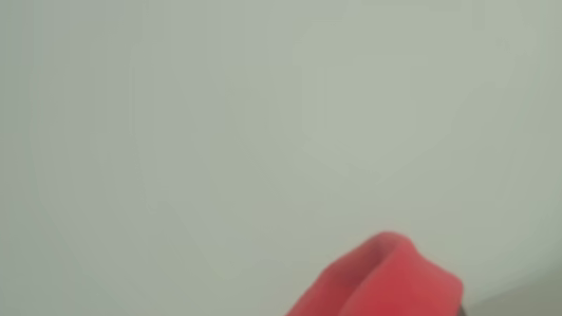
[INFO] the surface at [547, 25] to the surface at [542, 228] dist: 38 cm
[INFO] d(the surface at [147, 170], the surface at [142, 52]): 11 cm
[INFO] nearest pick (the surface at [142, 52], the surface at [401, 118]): the surface at [142, 52]
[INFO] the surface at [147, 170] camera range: 59 cm
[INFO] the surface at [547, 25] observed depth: 80 cm
